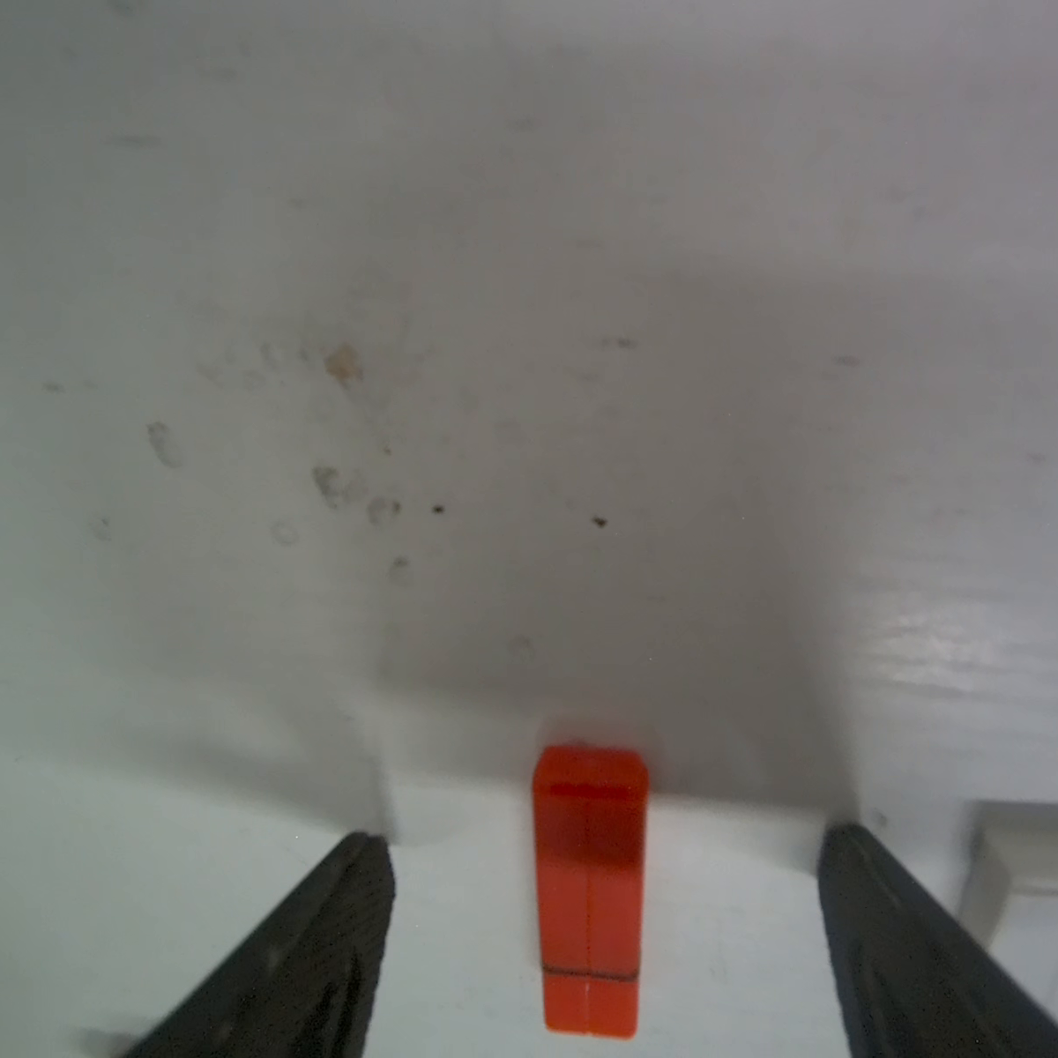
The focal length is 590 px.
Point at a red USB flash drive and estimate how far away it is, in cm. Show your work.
Location: (589, 898)
Opposite edges: (536, 888), (643, 894)
Apparent size = sqrt((643 - 536)**2 + (894 - 888)**2) = 107 px
Physical size ~ 1.7 cm
Depth = focal length * physical size / apparent size = 590 * 1.7 / 107 = 9.4 cm
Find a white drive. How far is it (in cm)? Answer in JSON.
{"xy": [1046, 870], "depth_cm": 8.4}
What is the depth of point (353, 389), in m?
0.069
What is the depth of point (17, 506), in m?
0.078
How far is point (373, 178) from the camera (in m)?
0.060
